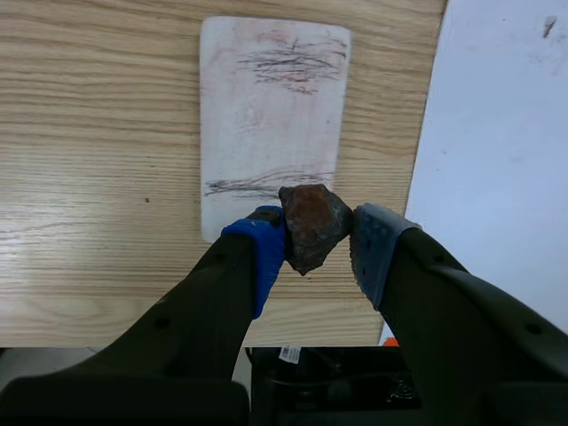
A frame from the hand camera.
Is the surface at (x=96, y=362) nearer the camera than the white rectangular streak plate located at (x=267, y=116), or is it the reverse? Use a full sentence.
In this photo, of the surface at (x=96, y=362) and the white rectangular streak plate located at (x=267, y=116), the one closer to the camera is the surface at (x=96, y=362).
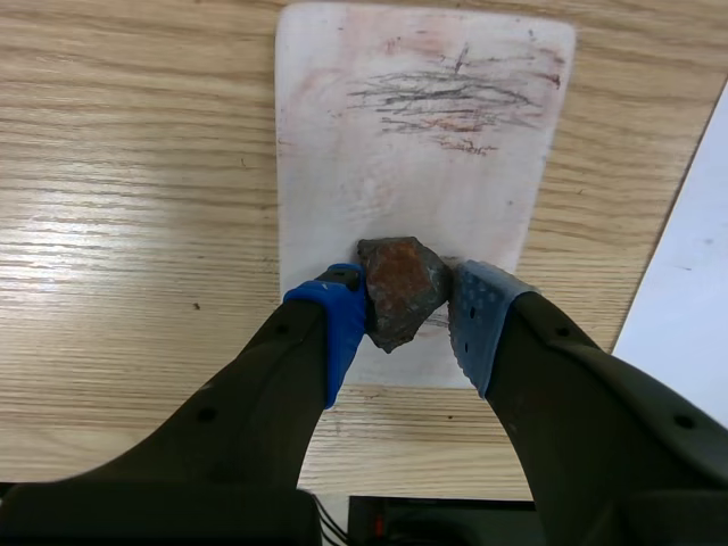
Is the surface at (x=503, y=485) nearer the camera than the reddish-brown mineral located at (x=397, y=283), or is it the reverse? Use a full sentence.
In this photo, of the surface at (x=503, y=485) and the reddish-brown mineral located at (x=397, y=283), the one closer to the camera is the reddish-brown mineral located at (x=397, y=283).
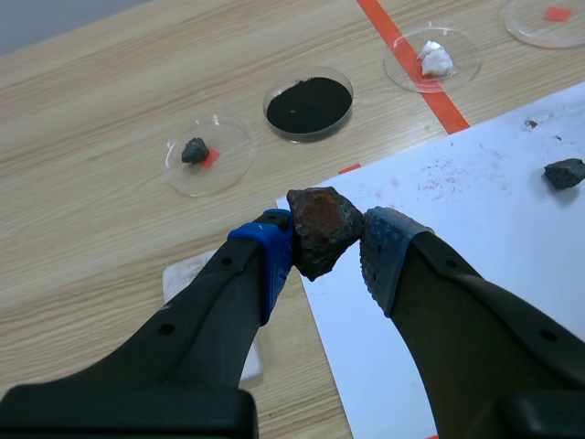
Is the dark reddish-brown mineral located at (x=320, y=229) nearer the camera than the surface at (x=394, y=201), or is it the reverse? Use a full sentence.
In this photo, of the dark reddish-brown mineral located at (x=320, y=229) and the surface at (x=394, y=201), the one closer to the camera is the dark reddish-brown mineral located at (x=320, y=229).
